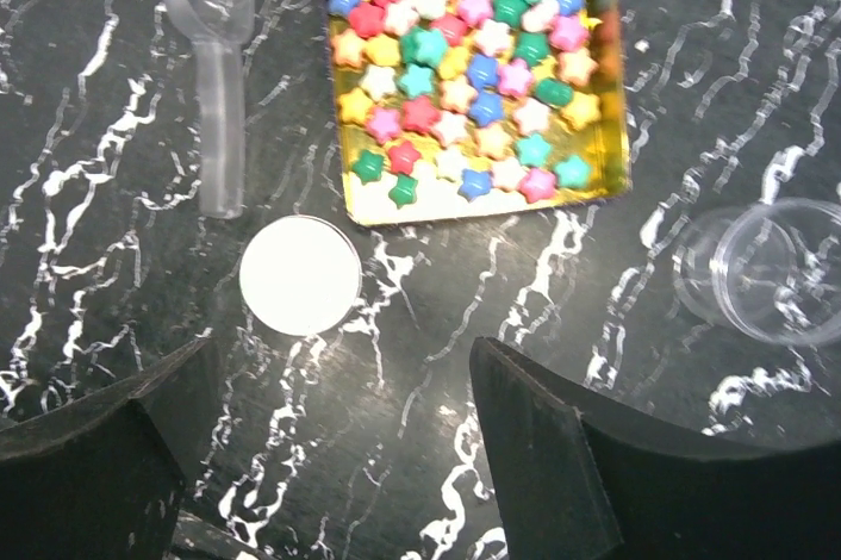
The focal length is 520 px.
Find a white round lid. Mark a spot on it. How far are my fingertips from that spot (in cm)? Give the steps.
Where the fingertips would meet: at (344, 345), depth ≈ 14.9 cm
White round lid: at (299, 277), depth ≈ 36.0 cm
Ahead = object depth − fingertip depth = 36.0 − 14.9 = 21.1 cm
Right of the fingertips ≈ -3.4 cm
Down from the fingertips ≈ -2.1 cm
Total distance = √(ahead² + right² + down²) = √(21.1² + (-3.4)² + (-2.1)²) = 21.5 cm
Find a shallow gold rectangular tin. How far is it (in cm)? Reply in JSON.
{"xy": [597, 142], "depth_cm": 33.6}
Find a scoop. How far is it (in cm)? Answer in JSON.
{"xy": [215, 23], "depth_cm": 35.6}
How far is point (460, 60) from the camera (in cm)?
33.3
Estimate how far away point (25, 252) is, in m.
0.388
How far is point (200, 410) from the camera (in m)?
0.135
